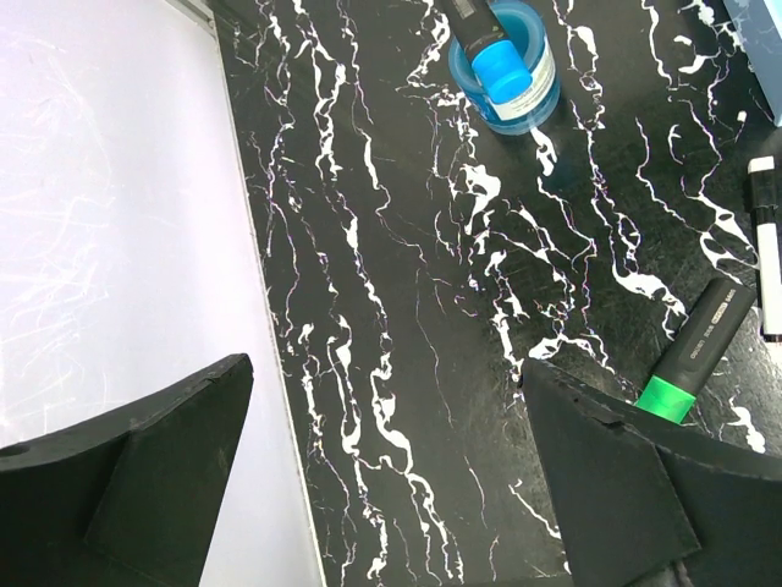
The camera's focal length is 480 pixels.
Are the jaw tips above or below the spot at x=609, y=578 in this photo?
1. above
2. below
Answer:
1
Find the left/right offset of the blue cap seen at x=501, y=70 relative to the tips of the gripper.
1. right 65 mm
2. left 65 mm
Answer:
1
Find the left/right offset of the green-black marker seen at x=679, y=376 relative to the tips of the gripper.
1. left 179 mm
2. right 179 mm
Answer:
2
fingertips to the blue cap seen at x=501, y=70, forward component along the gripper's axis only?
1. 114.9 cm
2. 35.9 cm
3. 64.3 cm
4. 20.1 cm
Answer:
4
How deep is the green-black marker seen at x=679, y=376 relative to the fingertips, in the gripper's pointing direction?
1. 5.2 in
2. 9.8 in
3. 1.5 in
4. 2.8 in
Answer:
4
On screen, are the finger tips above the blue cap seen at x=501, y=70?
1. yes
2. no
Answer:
2
